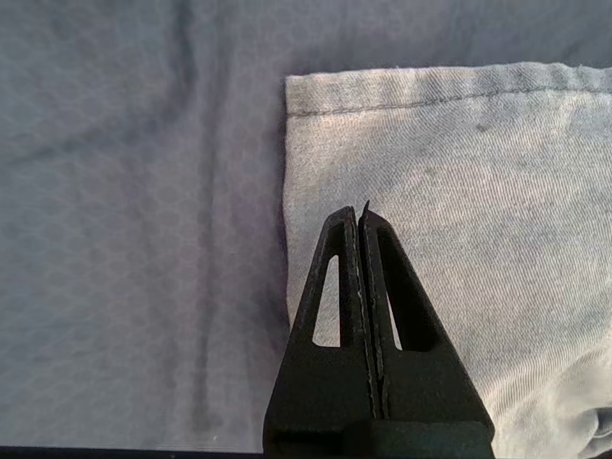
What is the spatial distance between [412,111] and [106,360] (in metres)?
0.16

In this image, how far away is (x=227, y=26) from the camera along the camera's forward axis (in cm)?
14.8

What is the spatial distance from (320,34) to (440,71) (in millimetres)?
51

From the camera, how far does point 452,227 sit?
0.17 metres

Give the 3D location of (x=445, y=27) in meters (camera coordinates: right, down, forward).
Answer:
(0.063, -0.092, 0.187)

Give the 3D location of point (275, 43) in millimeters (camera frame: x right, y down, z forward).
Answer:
(-12, -70, 156)

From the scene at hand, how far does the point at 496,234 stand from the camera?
0.582 ft

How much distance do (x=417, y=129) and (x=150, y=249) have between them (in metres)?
0.11

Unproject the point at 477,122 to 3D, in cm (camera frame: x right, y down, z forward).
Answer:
(7.2, -4.5, 17.1)

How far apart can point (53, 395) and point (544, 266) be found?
0.21m

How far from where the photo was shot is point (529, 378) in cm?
19.1

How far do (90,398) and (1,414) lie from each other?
28 millimetres

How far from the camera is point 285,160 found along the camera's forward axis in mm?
167

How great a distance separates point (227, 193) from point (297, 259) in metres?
0.04

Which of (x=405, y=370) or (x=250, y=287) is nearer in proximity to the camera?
(x=405, y=370)

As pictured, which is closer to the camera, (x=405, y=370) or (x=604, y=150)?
(x=405, y=370)

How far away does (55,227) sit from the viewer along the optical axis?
0.14m

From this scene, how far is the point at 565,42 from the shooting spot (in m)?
0.22

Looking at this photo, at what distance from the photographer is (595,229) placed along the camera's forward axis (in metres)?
0.18

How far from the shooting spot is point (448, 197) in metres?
0.17
